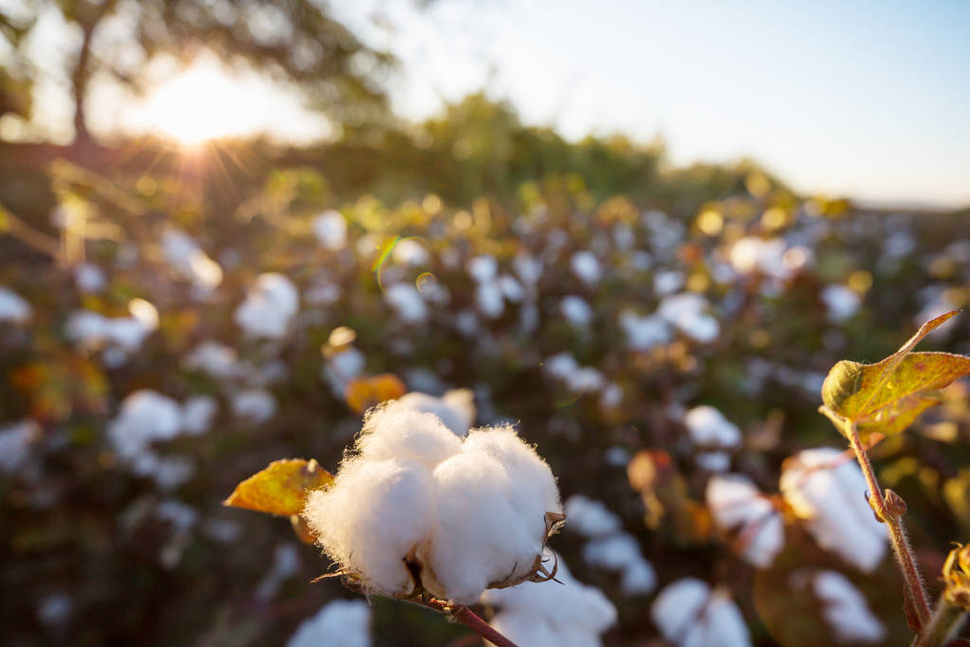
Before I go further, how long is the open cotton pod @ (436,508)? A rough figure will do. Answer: Roughly 75mm.
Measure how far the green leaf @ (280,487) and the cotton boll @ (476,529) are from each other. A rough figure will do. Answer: Somewhere around 75mm.
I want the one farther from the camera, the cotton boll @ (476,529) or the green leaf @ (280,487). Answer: The green leaf.
